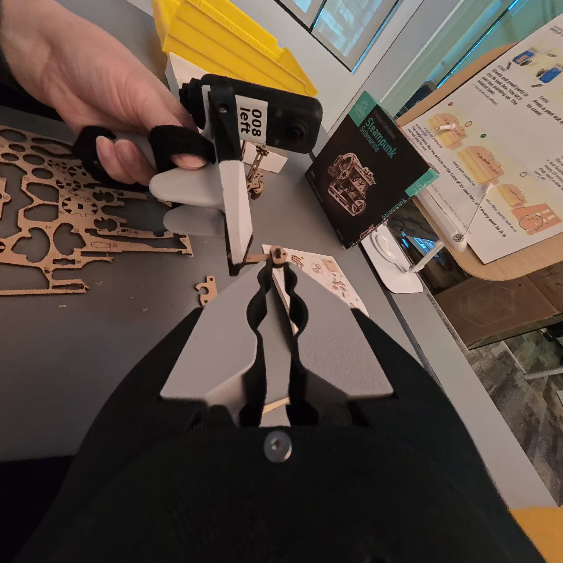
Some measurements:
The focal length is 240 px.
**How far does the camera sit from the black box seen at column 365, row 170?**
0.390 meters

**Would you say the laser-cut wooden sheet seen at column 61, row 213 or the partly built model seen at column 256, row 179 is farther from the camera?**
The partly built model

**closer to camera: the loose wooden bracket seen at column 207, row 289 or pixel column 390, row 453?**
Pixel column 390, row 453

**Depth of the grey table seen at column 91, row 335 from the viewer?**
0.165 meters

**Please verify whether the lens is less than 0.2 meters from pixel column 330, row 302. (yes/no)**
Yes

